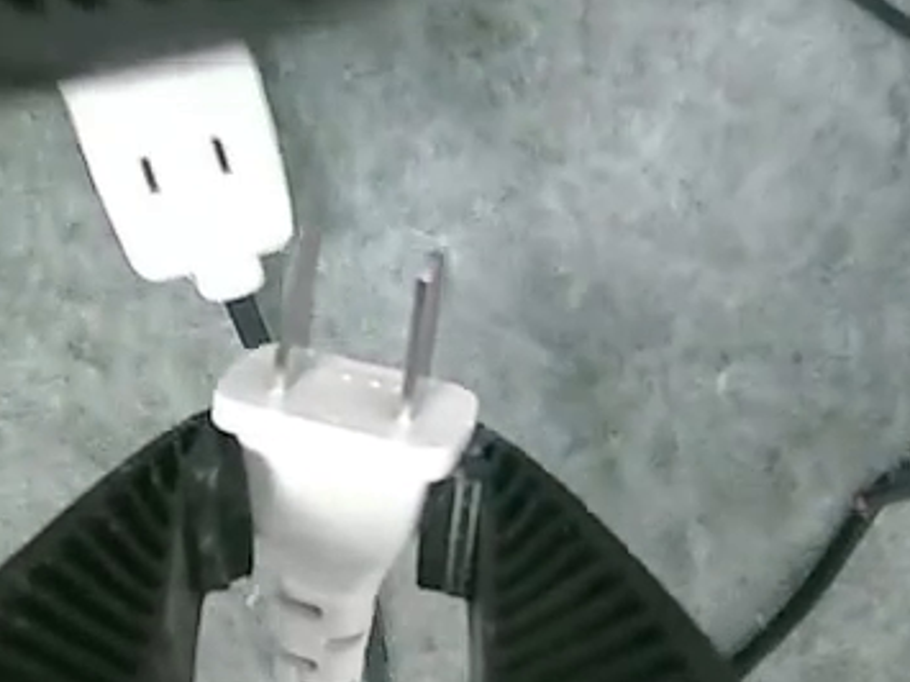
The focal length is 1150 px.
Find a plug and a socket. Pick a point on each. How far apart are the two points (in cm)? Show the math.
Plug: at (339, 401), depth ≈ 11.5 cm
Socket: at (175, 170), depth ≈ 18.7 cm
Offset in the image plane ≈ 4.2 cm
Depth offset = 18.7 - 11.5 = 7.2 cm
Straight-line distance = sqrt(offset in the image plane^2 + depth offset^2) = sqrt(4.2^2 + 7.2^2) = 8.3 cm
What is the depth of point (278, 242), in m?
0.197
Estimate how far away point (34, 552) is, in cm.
10.0
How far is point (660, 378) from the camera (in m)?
0.235
